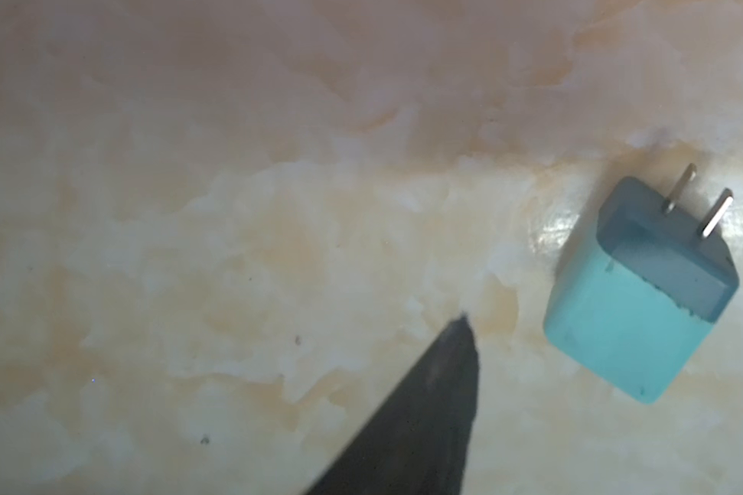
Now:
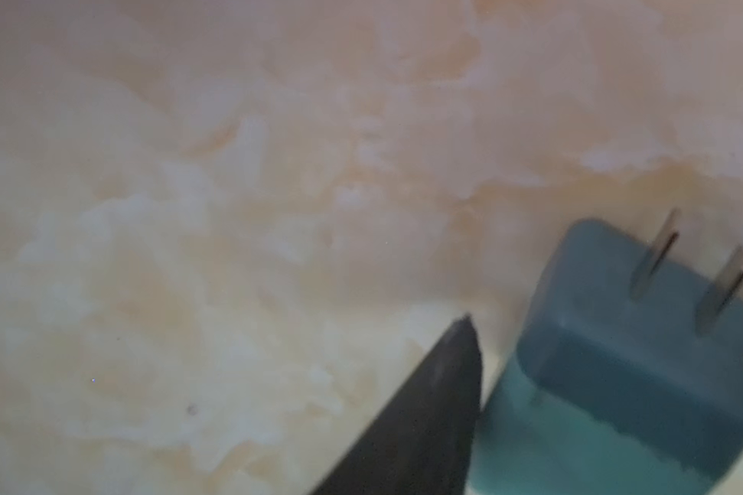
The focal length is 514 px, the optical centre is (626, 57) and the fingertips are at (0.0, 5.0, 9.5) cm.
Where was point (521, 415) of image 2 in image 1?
[598, 280]
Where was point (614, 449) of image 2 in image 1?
[651, 301]
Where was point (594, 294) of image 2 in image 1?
[641, 208]
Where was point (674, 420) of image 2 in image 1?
[688, 277]
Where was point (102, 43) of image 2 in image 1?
[312, 50]
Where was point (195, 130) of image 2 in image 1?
[364, 113]
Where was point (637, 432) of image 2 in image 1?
[665, 289]
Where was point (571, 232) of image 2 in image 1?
[619, 185]
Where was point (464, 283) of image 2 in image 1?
[536, 226]
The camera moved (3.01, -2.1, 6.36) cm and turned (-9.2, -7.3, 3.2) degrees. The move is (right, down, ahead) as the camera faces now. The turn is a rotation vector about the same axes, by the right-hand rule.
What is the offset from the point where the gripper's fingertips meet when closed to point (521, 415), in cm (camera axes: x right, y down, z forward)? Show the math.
Match in image 1: (598, 280)
Lens distortion: small
Without the rotation = (598, 280) rotated by (9.2, 7.3, -3.2) degrees = (673, 187)
Shift in y = 187 − 415 = -228 px
Pixels from centre = 187 − 57 = 130 px
Depth = (focal length × move down − pixels from centre × move ahead) / shift = (514 × (-2.1) − 130 × 6.36) / (-228) = (-1079.4 − 826.8) / (-228) = -1906.2 / (-228) = 8.4 cm
Right of the camera ≈ -1.7 cm
Down from the camera ≈ 5.5 cm
From the fingertips = (right, down, depth) − fingertips = (-1.7, 5.5, 8.4) − (0.0, 5.0, 9.5) = (-1.7, 0.5, -1.1) cm
Between the fingers? yes
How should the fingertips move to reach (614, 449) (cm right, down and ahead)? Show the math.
Match in image 1: (651, 301)
Lens distortion: small
Without the rotation = (651, 301) rotated by (9.2, 7.3, -3.2) degrees = (725, 206)
Shift in y = 206 − 449 = -243 px
Pixels from centre = 206 − 57 = 149 px
Depth = (focal length × move down − pixels from centre × move ahead) / shift = (514 × (-2.1) − 149 × 6.36) / (-243) = (-1079.4 − 947.64) / (-243) = -2027.04 / (-243) = 8.3 cm
Right of the camera ≈ -0.2 cm
Down from the camera ≈ 6.0 cm
From the fingertips = (right, down, depth) − fingertips = (-0.2, 6.0, 8.3) − (0.0, 5.0, 9.5) = (-0.2, 1.0, -1.2) cm
Between the fingers? yes
